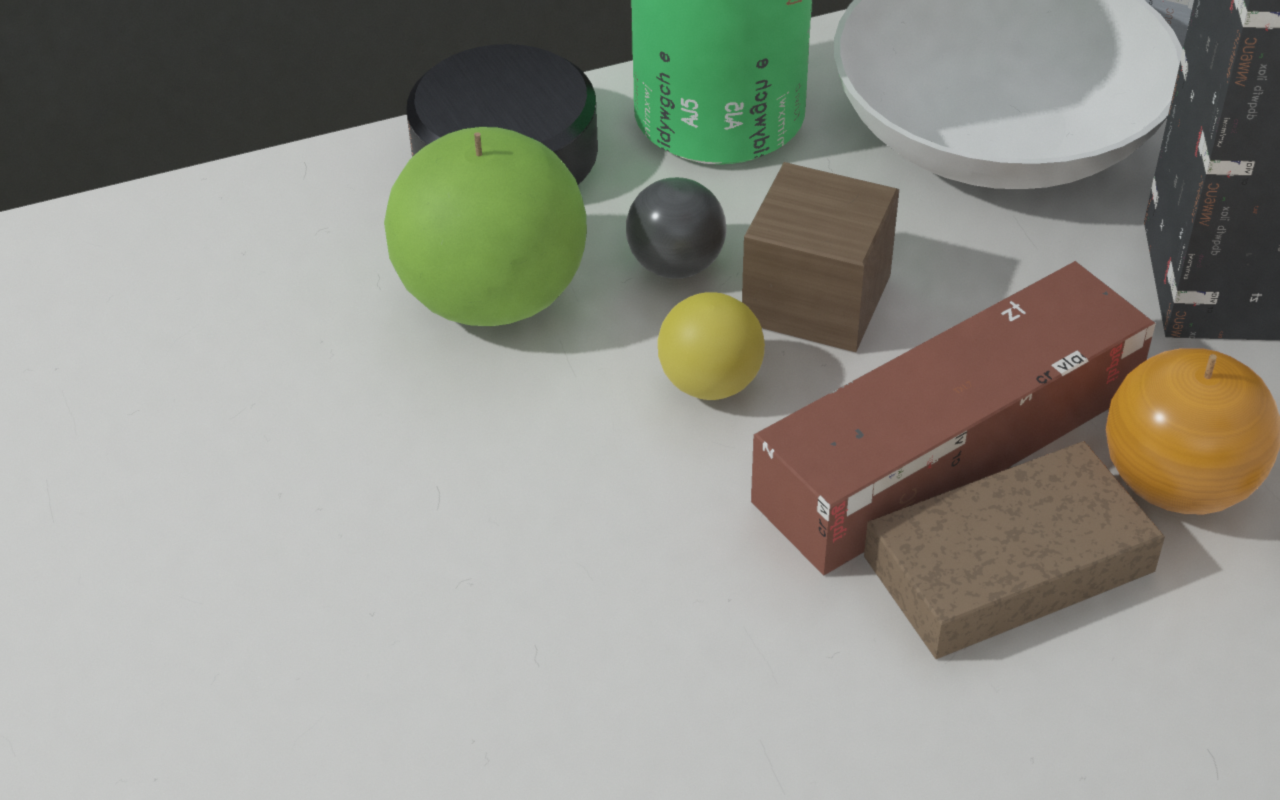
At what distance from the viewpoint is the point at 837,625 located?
71.0 cm

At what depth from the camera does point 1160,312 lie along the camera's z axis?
82.1 cm

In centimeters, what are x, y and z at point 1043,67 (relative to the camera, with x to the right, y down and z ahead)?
(19.1, -15.8, 92.8)

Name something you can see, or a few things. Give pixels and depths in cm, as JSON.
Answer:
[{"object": "box", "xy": [1011, 548], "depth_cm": 70.6}, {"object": "cube", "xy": [819, 255], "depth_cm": 77.6}]

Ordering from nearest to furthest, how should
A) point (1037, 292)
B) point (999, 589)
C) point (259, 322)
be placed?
point (999, 589)
point (1037, 292)
point (259, 322)

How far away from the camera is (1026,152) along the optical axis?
88.9cm

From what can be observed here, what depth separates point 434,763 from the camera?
67.2 cm

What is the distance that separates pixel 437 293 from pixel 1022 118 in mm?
299

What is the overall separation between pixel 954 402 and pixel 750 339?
0.279 ft

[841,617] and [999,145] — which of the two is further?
[999,145]

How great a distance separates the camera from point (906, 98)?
915 mm

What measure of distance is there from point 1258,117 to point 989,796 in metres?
0.271

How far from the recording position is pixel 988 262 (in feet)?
2.769

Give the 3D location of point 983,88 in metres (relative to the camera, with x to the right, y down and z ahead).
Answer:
(0.162, -0.147, 0.922)

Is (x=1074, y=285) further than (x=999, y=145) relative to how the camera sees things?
No

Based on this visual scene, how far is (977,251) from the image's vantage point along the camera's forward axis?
849mm

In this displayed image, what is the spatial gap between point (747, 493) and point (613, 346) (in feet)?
0.318

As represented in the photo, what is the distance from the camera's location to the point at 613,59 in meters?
1.404
